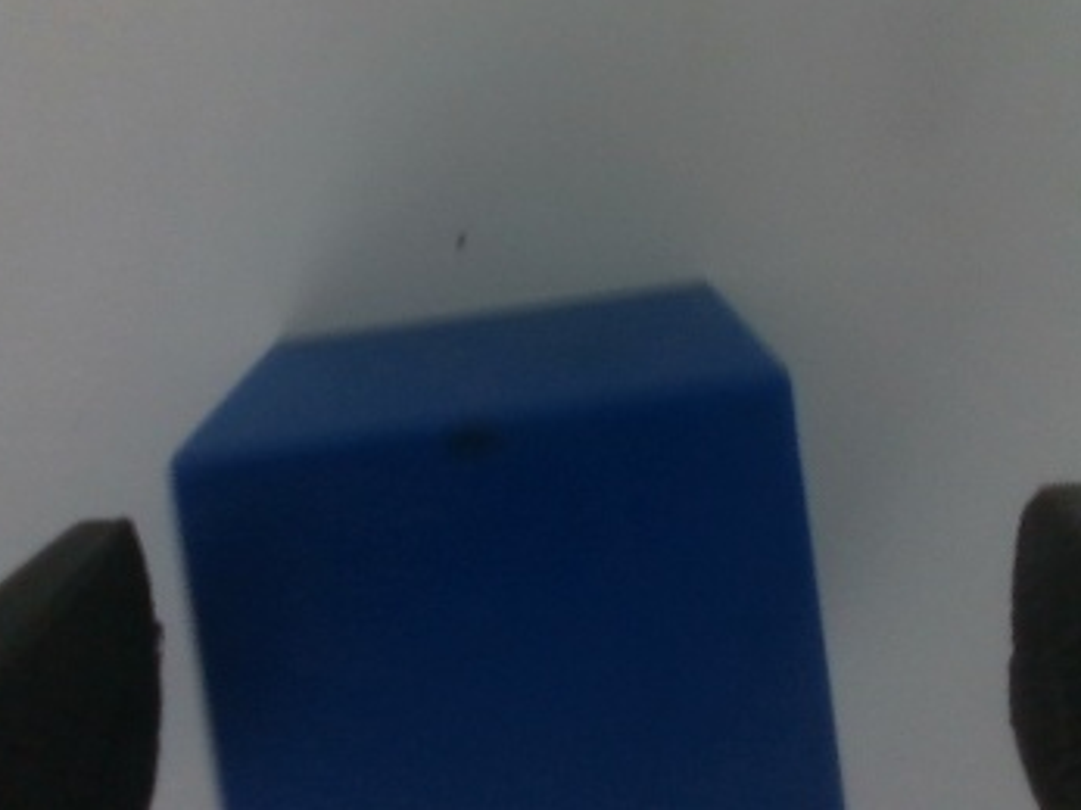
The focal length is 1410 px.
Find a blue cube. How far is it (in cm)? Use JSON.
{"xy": [503, 546], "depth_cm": 13.0}
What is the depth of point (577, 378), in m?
0.140
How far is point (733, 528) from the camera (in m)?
0.132
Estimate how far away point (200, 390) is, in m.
0.174
